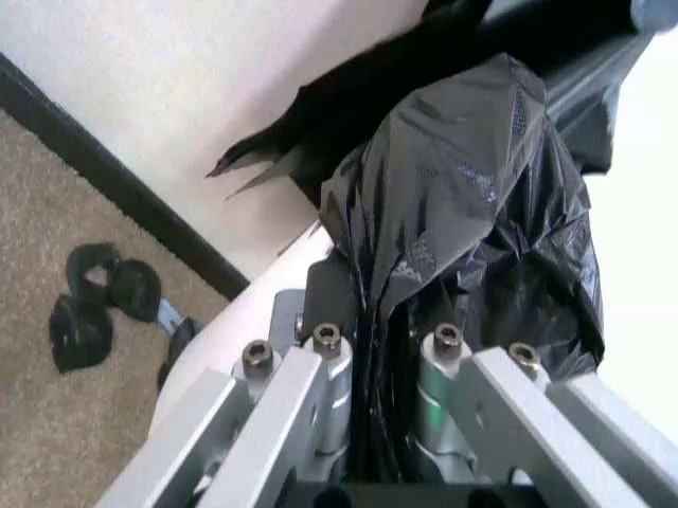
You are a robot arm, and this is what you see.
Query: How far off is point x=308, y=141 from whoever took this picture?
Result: 26.3 centimetres
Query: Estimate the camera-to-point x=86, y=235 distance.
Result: 39.8 centimetres
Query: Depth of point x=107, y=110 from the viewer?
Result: 35.8 centimetres
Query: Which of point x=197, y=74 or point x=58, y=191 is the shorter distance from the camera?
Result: Point x=197, y=74
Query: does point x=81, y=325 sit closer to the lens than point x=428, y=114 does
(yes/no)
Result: No
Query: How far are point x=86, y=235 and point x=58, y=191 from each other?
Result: 4.5 centimetres
